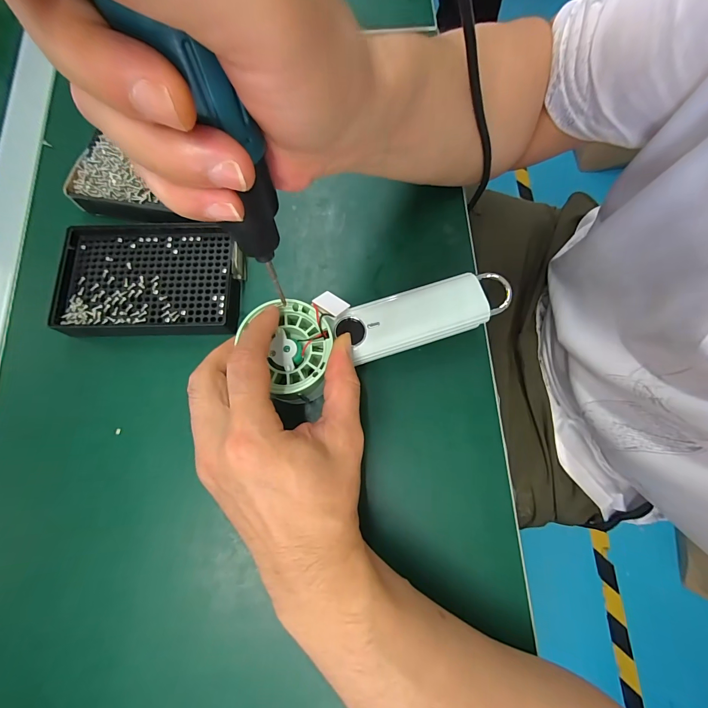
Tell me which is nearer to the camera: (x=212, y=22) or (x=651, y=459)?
(x=212, y=22)

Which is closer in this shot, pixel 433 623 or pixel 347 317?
pixel 433 623

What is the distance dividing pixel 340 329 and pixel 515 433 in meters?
0.279

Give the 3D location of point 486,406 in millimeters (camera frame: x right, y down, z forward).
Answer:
(103, 41, 266)

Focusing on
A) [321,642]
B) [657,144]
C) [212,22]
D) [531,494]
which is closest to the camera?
[212,22]

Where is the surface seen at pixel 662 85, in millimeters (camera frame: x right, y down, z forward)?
(182, -158, 202)

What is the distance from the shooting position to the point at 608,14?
20.7 centimetres

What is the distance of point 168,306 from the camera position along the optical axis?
0.273 meters

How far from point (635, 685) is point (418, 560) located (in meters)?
1.134

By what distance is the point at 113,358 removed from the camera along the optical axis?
0.919 ft

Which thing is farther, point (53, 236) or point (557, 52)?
point (53, 236)

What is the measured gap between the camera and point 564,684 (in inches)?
7.56

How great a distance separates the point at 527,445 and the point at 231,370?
1.154ft

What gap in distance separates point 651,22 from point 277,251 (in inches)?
10.63

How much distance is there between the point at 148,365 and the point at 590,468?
17.82 inches

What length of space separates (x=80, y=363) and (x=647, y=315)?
45.4 centimetres

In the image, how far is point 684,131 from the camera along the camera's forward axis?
0.690ft

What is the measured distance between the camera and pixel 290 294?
282 mm

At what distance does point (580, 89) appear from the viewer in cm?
23.6

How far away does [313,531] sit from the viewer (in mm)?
170

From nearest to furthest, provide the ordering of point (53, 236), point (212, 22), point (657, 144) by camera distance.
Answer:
point (212, 22) → point (657, 144) → point (53, 236)

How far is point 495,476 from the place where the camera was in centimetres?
25.5

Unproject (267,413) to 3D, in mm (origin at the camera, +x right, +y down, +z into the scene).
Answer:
(-44, 30, 173)
